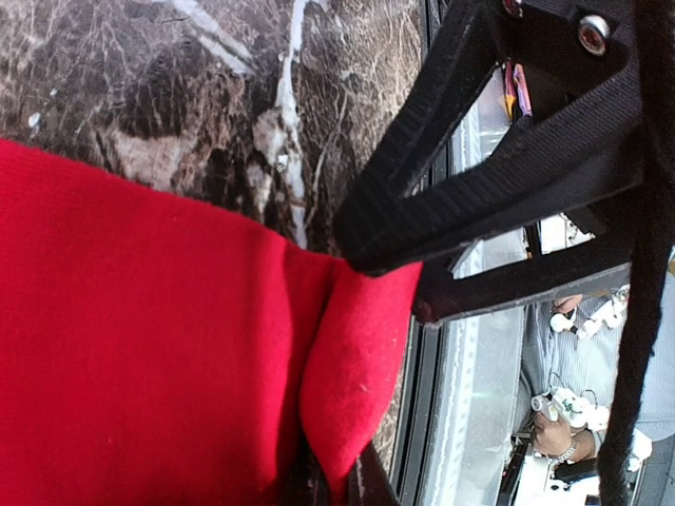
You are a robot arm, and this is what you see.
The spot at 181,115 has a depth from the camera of 3 in.
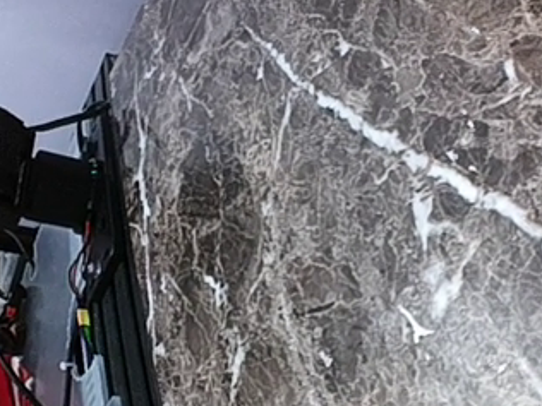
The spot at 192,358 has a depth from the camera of 12 in.
